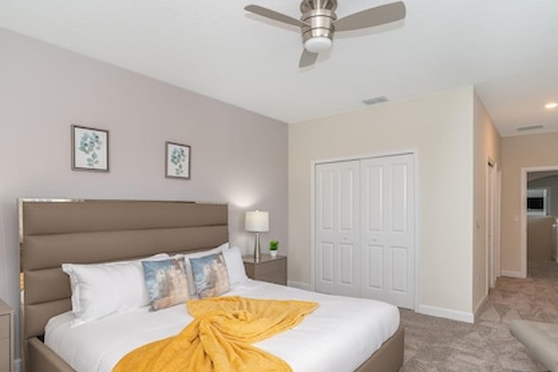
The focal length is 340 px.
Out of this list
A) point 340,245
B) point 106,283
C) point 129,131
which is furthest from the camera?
point 340,245

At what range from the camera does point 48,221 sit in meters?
2.53

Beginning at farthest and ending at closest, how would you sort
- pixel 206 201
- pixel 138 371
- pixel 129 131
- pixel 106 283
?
pixel 206 201 → pixel 129 131 → pixel 106 283 → pixel 138 371

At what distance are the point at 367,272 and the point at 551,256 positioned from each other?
6.96 m

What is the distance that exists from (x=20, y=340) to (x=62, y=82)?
84.4 inches

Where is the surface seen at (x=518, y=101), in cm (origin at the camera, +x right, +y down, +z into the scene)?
(303, -105, 454)

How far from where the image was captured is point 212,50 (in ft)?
9.93

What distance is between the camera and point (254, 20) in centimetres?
259

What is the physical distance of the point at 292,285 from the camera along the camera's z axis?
211 inches

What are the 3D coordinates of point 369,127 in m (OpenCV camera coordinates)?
(1.23, -0.77, 4.76)

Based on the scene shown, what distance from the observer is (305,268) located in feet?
17.3

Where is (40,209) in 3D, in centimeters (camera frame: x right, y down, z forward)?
(-182, 19, 249)

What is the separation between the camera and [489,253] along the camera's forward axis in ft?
17.4

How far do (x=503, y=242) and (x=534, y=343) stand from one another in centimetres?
496

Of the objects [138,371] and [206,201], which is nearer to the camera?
[138,371]

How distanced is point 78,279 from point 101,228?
0.61 m

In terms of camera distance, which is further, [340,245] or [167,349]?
[340,245]

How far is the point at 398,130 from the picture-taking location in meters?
4.50

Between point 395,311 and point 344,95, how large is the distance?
8.68 ft

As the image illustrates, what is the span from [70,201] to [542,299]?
6101 mm

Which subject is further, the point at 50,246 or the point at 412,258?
the point at 412,258

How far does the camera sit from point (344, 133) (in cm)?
499

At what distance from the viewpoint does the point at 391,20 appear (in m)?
2.12
